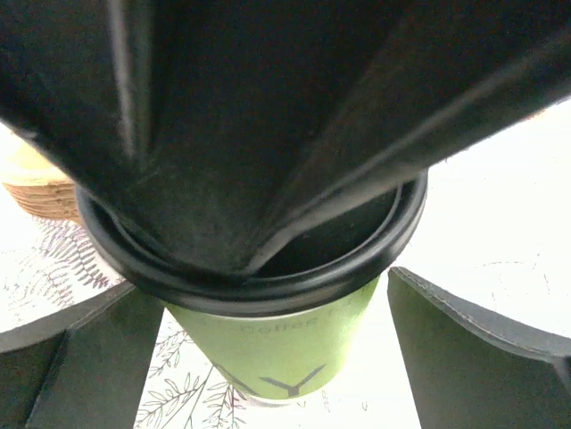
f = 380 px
Checking the spot at pixel (27, 274) against the spot at pixel (331, 32), the farther from the camera turns out to be the spot at pixel (27, 274).
The spot at pixel (312, 332) lies at roughly 9.0 centimeters from the camera.
The depth offset of the spot at pixel (2, 225) relative to the spot at pixel (533, 340) is 17.6 centimeters.
